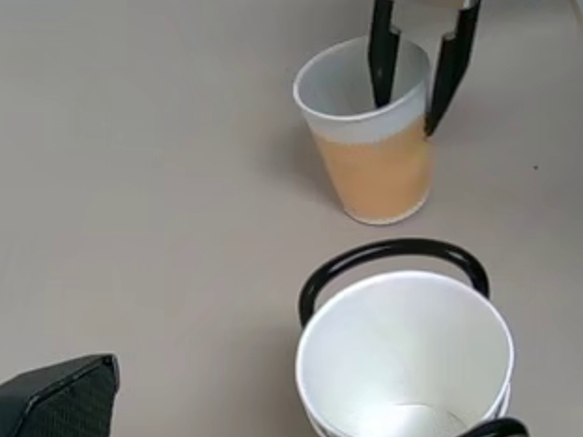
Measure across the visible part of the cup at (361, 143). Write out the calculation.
True size ≈ 10.1 cm
Opposite edges: (361, 38), (361, 221)
Size in pixels = 221 - 38 = 183 px
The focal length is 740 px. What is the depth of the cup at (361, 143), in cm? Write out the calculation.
Depth = focal length * true size / size in pixels = 740 * 10.1 / 183 = 40.8 cm
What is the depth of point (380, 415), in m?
0.317
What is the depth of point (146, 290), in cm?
43.4
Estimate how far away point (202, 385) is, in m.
0.388
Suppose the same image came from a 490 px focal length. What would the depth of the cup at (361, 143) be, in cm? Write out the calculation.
Depth = focal length * true size / size in pixels = 490 * 10.1 / 183 = 27.0 cm
